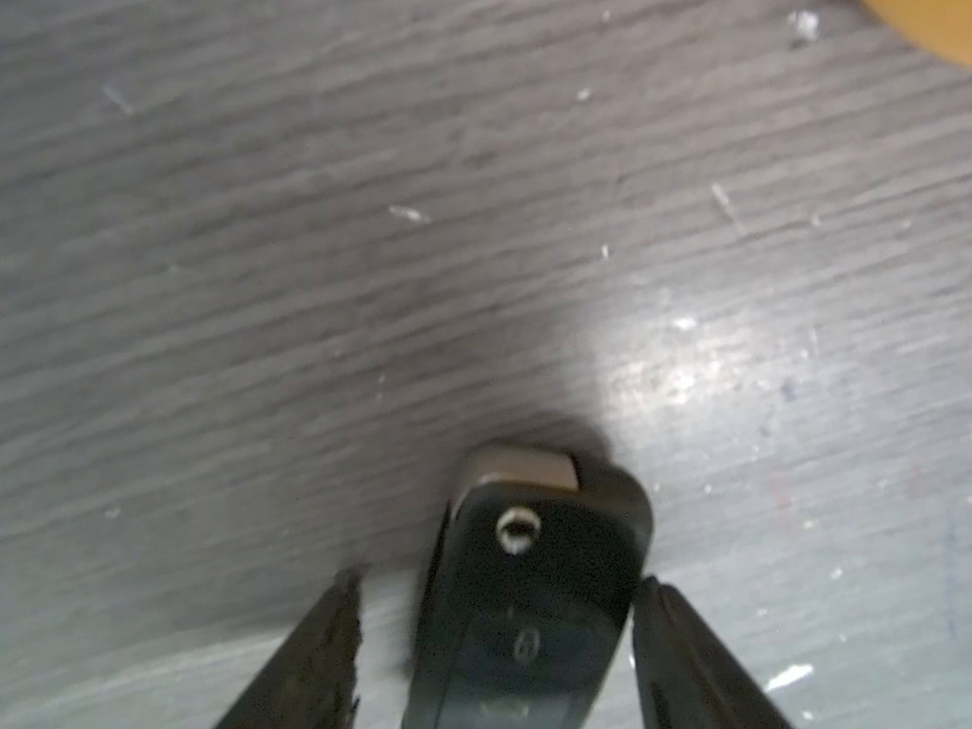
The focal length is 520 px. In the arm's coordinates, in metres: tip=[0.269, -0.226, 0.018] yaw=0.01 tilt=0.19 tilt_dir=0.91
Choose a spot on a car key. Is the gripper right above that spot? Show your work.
Car key: at (527, 625)
Spot straight below the gripper: (489, 619)
Gap right in the image ≈ 0.005 m
Gap up in the image ≈ 0.011 m
Image right, in the arm's axes = (cos(yaw), sin(yaw)) = (cos(0.01), sin(0.01)) = (1.000, 0.010)
Image up, in the arm's axes = (-sin(yaw), cos(yaw)) = (-0.010, 1.000)
Move = gap right × image right + gap up × image up = 0.005 × (1.000, 0.010) + 0.011 × (-0.010, 1.000) = (0.005, 0.011) m
Goal = tip + move = (0.269, -0.226) + (0.005, 0.011) = (0.274, -0.215) m
Distance to move = √(0.005² + 0.011²) = 0.012 m
Lined up (within 0.02 m)? 0.012 < 0.02, so yes
